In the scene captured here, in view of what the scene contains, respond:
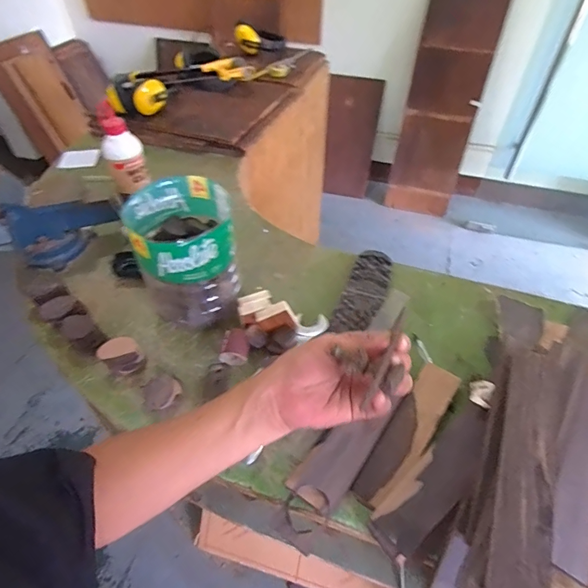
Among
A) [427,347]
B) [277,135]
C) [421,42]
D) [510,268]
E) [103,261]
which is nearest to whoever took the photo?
[427,347]

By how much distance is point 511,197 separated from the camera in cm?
243.9

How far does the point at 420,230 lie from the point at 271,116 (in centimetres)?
169.4

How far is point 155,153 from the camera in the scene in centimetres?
100.5

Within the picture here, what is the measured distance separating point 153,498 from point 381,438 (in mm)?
283

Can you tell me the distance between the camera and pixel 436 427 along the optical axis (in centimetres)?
52.5

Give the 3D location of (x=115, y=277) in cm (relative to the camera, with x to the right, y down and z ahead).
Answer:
(-32.1, -3.0, 73.0)

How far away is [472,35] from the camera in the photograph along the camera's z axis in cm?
212.7

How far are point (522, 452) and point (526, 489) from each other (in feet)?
0.125

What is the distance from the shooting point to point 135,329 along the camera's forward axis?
2.136ft

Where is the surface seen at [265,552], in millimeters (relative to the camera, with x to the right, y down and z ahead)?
(-90, 802, 1259)

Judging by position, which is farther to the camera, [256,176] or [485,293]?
[256,176]

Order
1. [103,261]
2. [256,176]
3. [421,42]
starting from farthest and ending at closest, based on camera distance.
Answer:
[421,42] → [256,176] → [103,261]

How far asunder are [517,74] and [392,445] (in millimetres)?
2192

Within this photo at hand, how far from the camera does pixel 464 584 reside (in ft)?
1.259

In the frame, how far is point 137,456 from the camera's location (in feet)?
1.244

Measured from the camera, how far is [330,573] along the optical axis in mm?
1212

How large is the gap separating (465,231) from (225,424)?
2.474 metres

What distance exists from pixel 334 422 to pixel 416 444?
0.706 feet

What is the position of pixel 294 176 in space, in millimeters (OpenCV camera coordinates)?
(1, -432, 1492)

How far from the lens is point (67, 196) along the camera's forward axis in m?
0.704

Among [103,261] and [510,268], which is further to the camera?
[510,268]

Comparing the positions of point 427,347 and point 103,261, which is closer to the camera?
point 427,347
